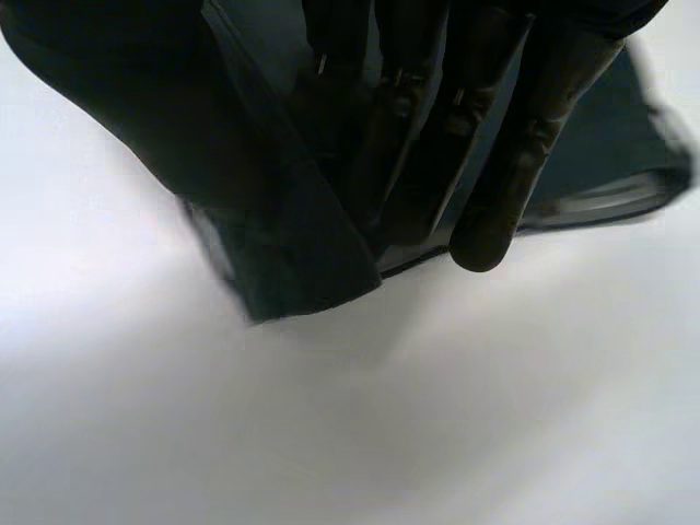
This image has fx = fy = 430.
The surface at column 645, row 234 is how far from the surface at column 540, row 242, in centimeters?
10.7 centimeters
Calculate the distance from the surface at column 503, row 336 to the surface at column 152, row 201. Use centimeters.
32.2 centimeters
is the camera less than 74 centimeters away from the surface at column 503, row 336
Write 1 for yes and 0 for no.
1
How far is the surface at column 474, row 407 from me, looking through this camera, in centimeters?
36.1 centimeters
More than 20 centimeters between the camera and the surface at column 583, row 359? Write 1 for yes and 0 for no.
1
Find the distance between the surface at column 662, row 339 and the camera. Use centimeters.
38.6 centimeters
